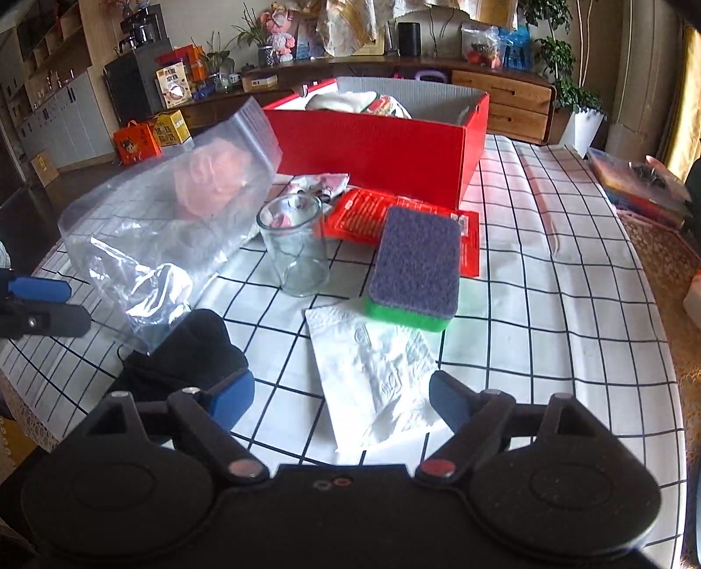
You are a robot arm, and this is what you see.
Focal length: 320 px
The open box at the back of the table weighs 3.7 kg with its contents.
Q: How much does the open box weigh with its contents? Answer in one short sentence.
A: It weighs 3.7 kg with its contents.
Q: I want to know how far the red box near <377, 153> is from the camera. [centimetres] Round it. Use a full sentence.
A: From the lens, the red box near <377, 153> is about 36 centimeters away.
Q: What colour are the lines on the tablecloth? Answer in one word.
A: Black
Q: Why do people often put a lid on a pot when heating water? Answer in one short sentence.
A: A lid traps heat so the water boils faster.
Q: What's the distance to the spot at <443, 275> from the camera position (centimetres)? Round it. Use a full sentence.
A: From where the picture was taken, the spot at <443, 275> is about 25 centimeters away.
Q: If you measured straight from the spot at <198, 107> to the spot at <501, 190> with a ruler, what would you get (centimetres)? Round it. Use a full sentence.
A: A straight line from the spot at <198, 107> to the spot at <501, 190> would be 207 centimeters long.
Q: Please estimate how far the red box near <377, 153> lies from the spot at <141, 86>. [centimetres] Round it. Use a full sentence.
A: From the red box near <377, 153> to the spot at <141, 86> it is 238 centimeters.
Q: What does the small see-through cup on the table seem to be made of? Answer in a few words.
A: Clear glass or plastic
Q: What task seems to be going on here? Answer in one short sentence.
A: A gripper seems to be handling or sorting household items on a table.
